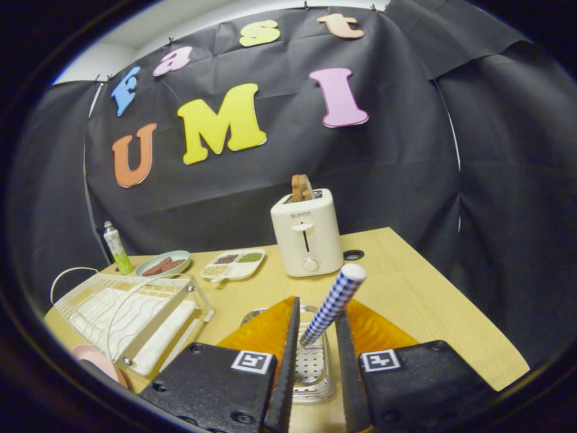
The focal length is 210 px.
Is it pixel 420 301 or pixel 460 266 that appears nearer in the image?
pixel 420 301

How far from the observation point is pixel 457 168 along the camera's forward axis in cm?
58.6

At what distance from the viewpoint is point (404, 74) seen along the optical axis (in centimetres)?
53.7

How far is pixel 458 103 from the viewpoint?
43.3 cm

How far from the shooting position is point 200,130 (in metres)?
0.698

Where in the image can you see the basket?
[312,367]

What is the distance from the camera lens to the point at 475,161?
473 mm

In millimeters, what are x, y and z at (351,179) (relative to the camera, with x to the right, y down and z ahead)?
(218, -148, 693)

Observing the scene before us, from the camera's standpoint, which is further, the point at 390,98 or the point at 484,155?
the point at 390,98

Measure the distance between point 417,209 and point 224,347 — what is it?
800 mm

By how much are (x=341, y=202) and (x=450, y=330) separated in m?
0.601

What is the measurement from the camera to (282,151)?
2.274 ft

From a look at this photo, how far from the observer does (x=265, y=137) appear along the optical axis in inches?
27.12

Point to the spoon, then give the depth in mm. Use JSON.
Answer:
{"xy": [330, 307], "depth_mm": 99}

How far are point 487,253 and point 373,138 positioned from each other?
0.653m

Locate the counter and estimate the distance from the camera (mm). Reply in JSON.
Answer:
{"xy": [415, 289], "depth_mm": 271}

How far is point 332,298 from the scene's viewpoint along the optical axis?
96 mm

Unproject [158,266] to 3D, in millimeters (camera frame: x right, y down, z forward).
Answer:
(-441, 184, 572)

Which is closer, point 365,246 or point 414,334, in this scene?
point 414,334

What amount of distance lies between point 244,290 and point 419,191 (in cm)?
69.5
